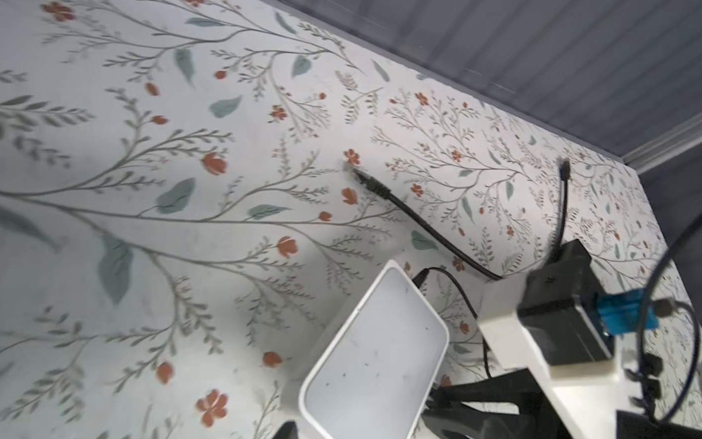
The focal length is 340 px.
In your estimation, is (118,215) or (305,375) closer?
(305,375)

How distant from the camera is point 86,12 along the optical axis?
0.262 m

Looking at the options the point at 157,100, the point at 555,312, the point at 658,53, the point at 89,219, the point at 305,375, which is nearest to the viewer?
the point at 555,312

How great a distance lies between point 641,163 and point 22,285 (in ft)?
3.204

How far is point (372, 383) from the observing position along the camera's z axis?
0.178 m

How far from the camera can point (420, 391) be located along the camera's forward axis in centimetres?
19.5

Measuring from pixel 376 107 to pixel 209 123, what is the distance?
6.59 inches

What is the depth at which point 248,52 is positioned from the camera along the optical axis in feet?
1.027

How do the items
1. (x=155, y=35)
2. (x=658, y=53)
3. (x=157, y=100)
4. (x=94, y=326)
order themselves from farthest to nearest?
1. (x=658, y=53)
2. (x=155, y=35)
3. (x=157, y=100)
4. (x=94, y=326)

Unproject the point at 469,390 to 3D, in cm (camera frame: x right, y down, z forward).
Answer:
(7.8, 10.5, 20.6)

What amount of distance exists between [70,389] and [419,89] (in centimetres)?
39.4

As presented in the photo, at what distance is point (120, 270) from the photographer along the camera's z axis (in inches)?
8.05

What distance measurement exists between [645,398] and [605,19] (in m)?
0.477

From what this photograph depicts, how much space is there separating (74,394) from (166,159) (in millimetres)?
135

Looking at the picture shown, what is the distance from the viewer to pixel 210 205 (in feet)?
0.794

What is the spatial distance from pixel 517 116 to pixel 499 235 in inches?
9.12

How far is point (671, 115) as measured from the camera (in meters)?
0.603

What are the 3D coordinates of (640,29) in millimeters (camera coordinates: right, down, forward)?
(400, -245, 439)

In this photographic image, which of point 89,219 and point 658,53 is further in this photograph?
point 658,53

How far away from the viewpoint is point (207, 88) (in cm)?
28.0

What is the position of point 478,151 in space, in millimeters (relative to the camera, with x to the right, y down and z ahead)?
(165, -80, 421)

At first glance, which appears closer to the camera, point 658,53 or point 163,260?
point 163,260

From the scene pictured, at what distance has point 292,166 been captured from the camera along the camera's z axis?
28.5 centimetres
